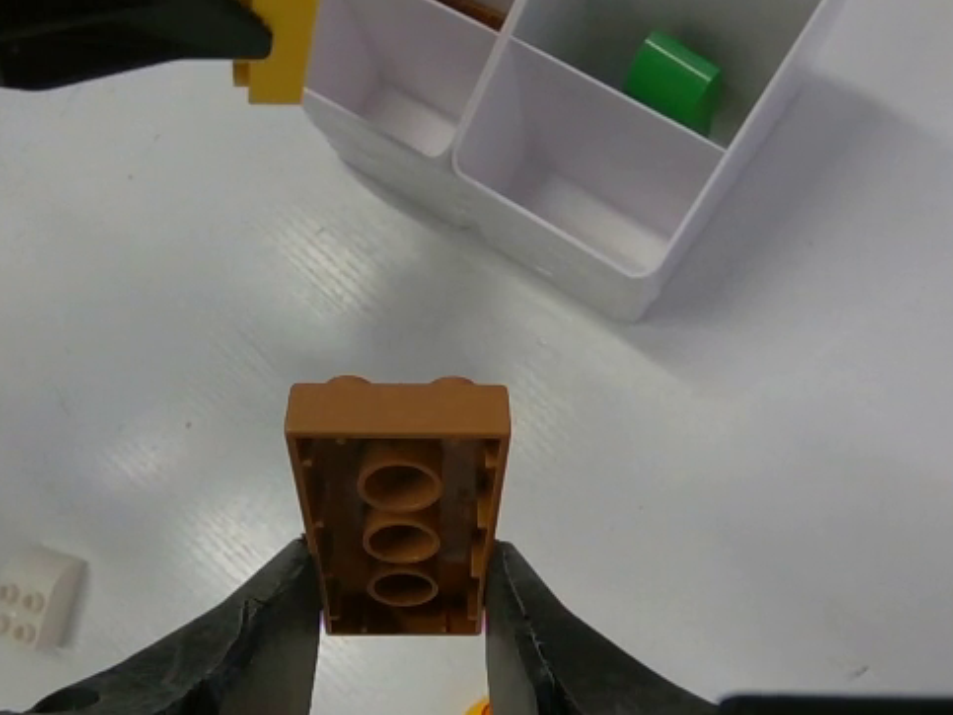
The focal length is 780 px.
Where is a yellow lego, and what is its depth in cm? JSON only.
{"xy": [277, 79], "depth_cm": 25.1}
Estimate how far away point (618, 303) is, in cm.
33.2
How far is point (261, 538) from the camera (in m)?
0.39
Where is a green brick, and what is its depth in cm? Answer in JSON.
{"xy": [671, 79], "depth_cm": 29.6}
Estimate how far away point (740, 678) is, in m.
0.33
